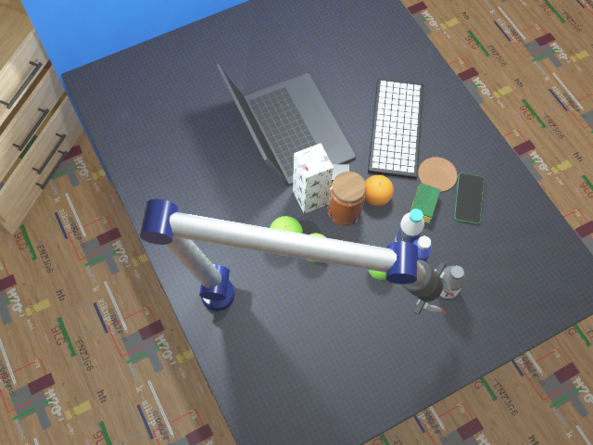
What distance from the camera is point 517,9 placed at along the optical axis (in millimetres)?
2921

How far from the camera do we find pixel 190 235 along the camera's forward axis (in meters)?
1.30

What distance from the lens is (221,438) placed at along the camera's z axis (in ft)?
7.13

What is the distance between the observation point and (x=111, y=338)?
2.30m

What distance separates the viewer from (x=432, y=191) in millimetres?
1773

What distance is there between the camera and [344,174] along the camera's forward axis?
167.1 cm

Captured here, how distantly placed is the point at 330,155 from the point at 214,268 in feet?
1.64

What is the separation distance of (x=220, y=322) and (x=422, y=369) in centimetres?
49.6

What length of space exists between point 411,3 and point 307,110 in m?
1.29

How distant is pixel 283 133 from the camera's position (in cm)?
186.7

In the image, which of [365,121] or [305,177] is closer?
[305,177]

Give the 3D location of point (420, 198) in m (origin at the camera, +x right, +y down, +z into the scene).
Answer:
(0.318, -0.061, 1.763)

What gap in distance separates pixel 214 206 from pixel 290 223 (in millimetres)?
227

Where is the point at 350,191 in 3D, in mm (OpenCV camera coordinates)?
(130, -75, 1652)

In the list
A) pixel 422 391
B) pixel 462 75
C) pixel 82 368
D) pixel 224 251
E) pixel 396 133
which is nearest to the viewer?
pixel 422 391

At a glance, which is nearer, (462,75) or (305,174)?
(305,174)

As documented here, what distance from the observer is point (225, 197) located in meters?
1.80
